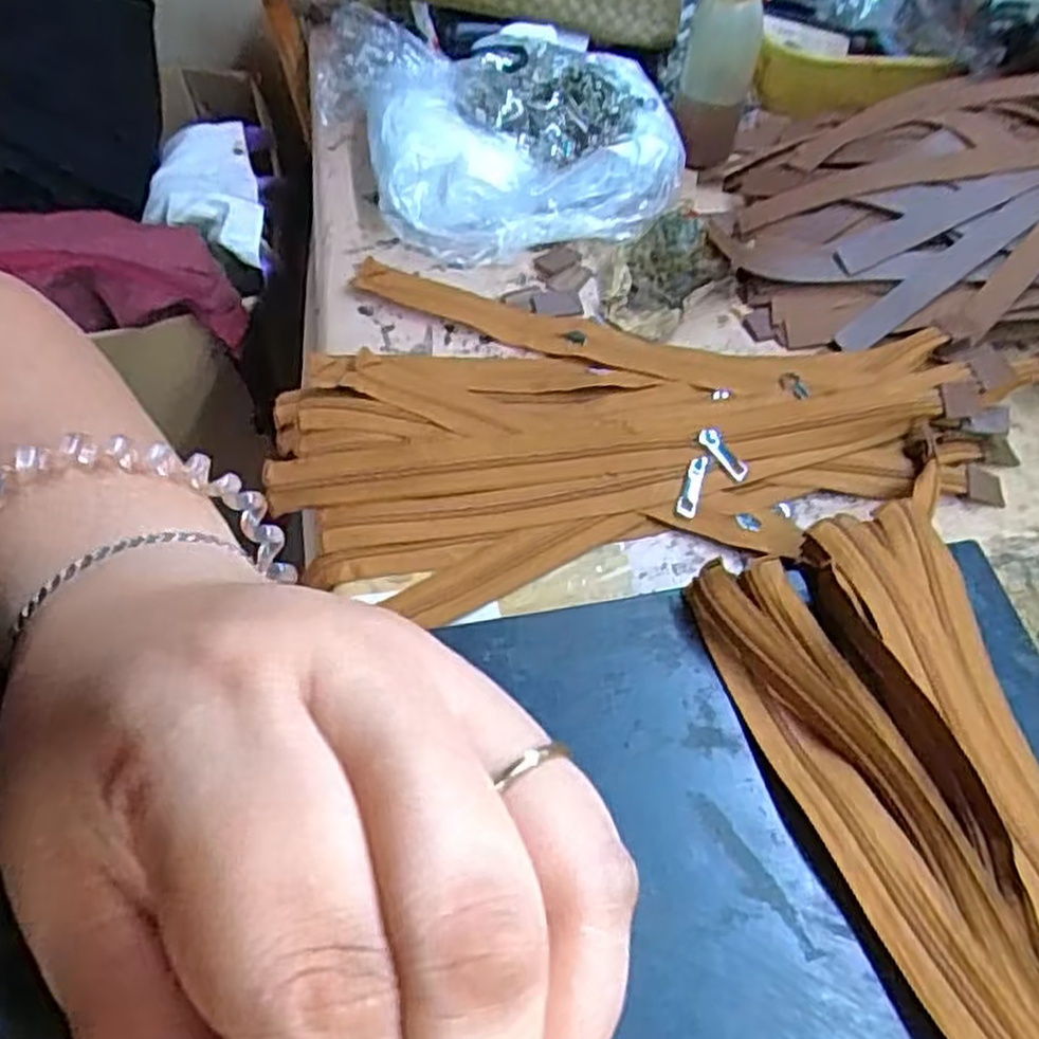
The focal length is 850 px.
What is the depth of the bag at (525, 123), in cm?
58.2
